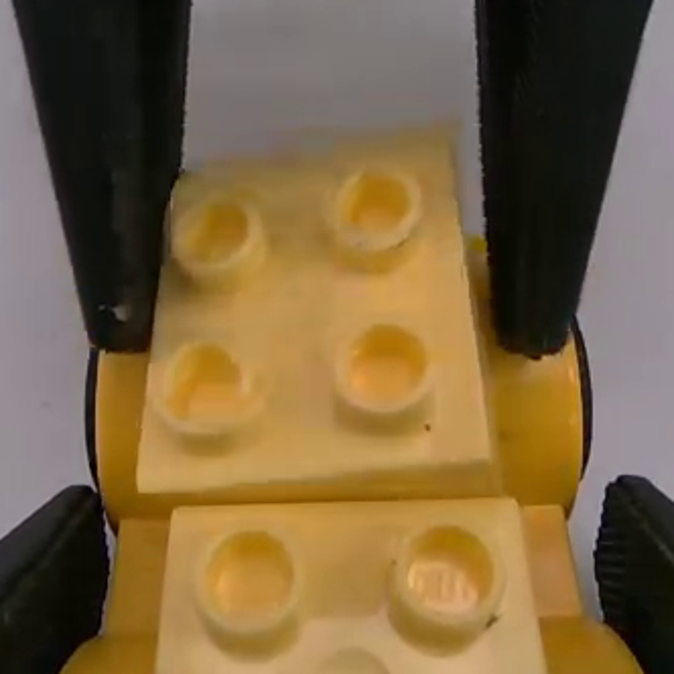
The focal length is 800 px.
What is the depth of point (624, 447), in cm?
11.7
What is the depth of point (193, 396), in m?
0.074
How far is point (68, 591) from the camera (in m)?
0.067
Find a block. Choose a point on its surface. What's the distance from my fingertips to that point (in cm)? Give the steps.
Where the fingertips would meet: pixel (354, 528), depth ≈ 9.5 cm
Block: pixel (376, 610), depth ≈ 6.2 cm
Forward = object depth - fingertip depth = 6.2 - 9.5 = -3.3 cm
Right of the fingertips ≈ 0.2 cm
Down from the fingertips ≈ -0.6 cm
Straight-line distance = √(forward² + right² + down²) = √((-3.3)² + 0.2² + (-0.6)²) = 3.4 cm
